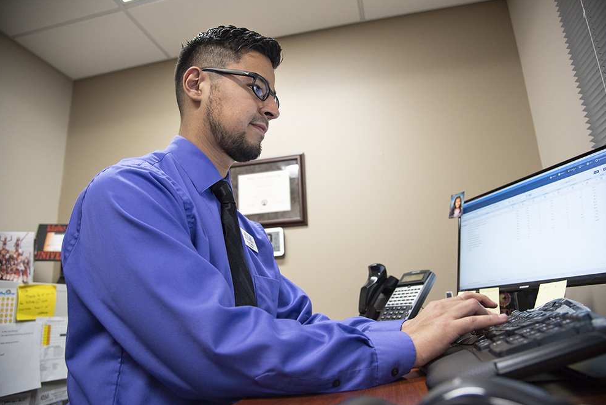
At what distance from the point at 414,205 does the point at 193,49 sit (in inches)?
48.8

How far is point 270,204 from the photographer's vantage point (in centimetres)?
199

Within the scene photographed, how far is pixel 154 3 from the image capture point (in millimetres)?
1931

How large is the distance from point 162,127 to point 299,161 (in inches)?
37.3

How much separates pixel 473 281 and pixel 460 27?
4.88ft

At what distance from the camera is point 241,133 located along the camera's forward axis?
1.01m

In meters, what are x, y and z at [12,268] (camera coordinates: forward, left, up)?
(1.67, 1.34, -0.30)

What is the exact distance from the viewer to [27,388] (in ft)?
4.89

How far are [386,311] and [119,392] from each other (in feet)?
2.84

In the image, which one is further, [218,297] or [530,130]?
[530,130]

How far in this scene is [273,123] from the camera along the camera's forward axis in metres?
2.11

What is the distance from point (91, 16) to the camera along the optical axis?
201 centimetres

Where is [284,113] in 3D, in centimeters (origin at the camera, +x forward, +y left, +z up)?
(211, 11, 52)

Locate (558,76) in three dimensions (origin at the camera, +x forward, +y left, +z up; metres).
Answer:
(1.45, -1.03, 0.51)

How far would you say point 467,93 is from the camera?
1878mm

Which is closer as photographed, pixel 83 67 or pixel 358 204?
pixel 358 204

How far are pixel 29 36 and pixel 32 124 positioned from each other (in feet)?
1.69

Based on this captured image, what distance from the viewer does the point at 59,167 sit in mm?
2406

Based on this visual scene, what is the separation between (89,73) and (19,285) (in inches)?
61.7

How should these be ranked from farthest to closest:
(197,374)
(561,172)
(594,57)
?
(594,57) > (561,172) > (197,374)

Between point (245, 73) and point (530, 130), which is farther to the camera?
point (530, 130)

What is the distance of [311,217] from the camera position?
1.94m

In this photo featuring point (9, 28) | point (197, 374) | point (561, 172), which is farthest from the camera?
point (9, 28)
